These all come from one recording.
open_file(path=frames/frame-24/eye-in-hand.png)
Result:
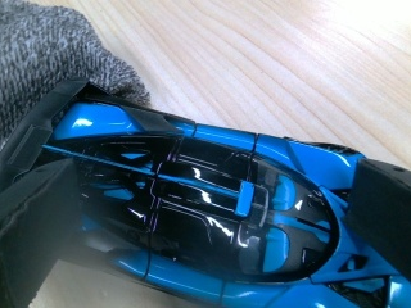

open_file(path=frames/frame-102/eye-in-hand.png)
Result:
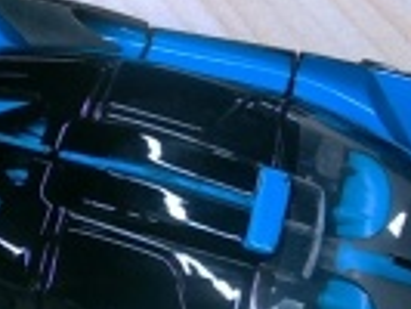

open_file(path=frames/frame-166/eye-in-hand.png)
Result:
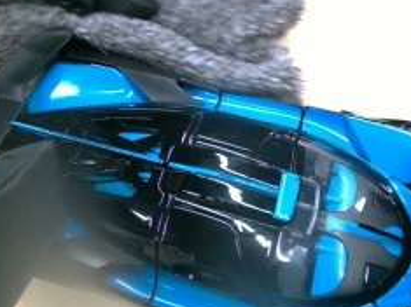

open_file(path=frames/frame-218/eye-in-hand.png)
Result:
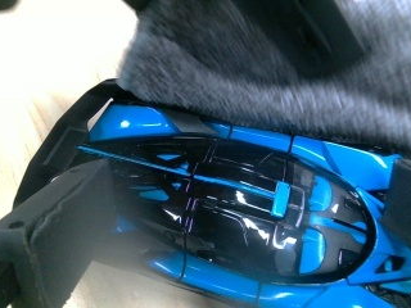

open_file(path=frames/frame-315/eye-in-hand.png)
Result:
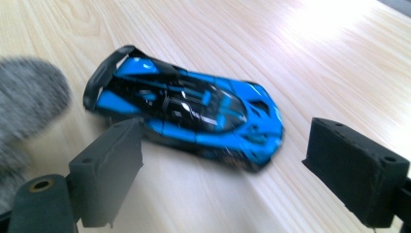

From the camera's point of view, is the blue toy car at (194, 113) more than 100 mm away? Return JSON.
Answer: {"answer": true}
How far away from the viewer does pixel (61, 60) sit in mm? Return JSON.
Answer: {"answer_mm": 211}
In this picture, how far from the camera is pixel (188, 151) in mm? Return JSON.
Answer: {"answer_mm": 162}
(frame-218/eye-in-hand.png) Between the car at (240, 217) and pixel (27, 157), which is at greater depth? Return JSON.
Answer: {"answer": "pixel (27, 157)"}
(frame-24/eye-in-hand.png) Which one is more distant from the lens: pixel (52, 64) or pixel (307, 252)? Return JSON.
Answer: {"answer": "pixel (52, 64)"}
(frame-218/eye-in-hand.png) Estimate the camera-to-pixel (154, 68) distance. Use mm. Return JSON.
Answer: {"answer_mm": 105}
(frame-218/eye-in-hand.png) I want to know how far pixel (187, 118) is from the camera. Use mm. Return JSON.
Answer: {"answer_mm": 113}
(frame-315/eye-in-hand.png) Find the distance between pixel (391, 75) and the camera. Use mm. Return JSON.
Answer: {"answer_mm": 216}
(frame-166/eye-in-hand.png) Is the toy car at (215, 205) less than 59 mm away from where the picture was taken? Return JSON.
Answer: {"answer": false}
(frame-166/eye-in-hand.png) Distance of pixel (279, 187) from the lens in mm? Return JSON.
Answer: {"answer_mm": 87}
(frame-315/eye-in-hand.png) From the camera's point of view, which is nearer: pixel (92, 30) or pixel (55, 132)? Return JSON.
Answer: {"answer": "pixel (55, 132)"}
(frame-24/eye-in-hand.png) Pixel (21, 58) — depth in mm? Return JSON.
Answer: {"answer_mm": 113}
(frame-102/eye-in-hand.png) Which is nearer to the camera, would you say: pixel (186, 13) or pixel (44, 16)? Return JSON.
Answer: {"answer": "pixel (44, 16)"}
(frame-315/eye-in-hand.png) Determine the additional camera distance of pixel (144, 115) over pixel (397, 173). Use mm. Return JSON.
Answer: {"answer_mm": 91}
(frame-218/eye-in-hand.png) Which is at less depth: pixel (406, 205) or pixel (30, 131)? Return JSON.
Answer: {"answer": "pixel (406, 205)"}
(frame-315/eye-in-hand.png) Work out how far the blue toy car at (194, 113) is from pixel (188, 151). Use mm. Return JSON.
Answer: {"answer_mm": 32}
